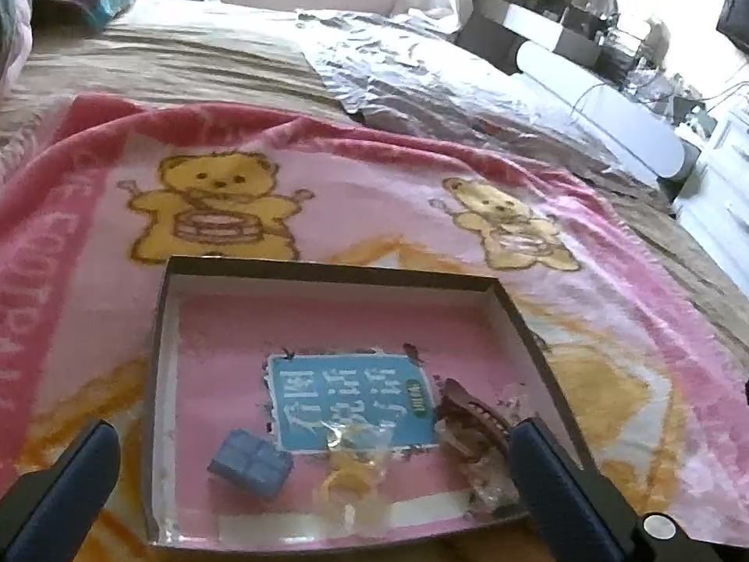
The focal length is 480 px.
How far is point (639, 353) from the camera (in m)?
0.46
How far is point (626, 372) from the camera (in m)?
0.43
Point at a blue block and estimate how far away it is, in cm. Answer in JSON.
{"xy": [244, 460], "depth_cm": 26.2}
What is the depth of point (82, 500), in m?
0.09
